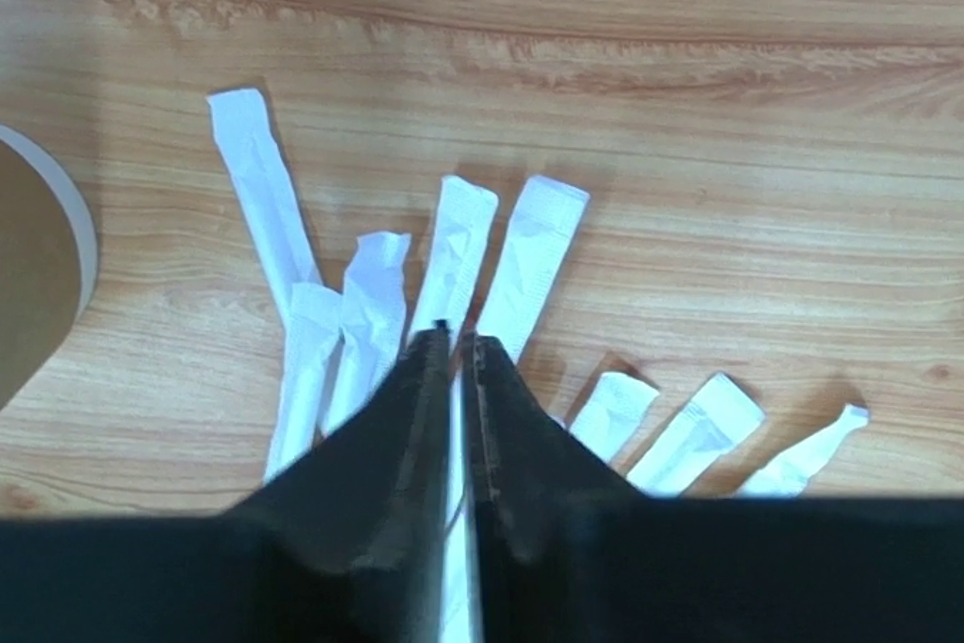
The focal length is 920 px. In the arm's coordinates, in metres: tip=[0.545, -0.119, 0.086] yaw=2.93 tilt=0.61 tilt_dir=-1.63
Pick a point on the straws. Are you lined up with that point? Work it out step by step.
Straws: pixel (510, 263)
Spot straight below the gripper: (487, 246)
Gap right in the picture ≈ 0.005 m
Gap up in the picture ≈ -0.003 m
Picture right, in the arm's axes = (cos(yaw), sin(yaw)) = (cos(2.93), sin(2.93)) = (-0.978, 0.210)
Picture up, in the arm's axes = (-sin(yaw), cos(yaw)) = (-0.210, -0.978)
Move = gap right × picture right + gap up × picture up = 0.005 × (-0.978, 0.210) + (-0.003) × (-0.210, -0.978) = (-0.004, 0.004) m
Target = tip + move = (0.545, -0.119) + (-0.004, 0.004) = (0.541, -0.115) m
Distance to move = √((-0.004)² + 0.004²) = 0.006 m
Lined up (within 0.02 m)? 0.006 < 0.02, so yes
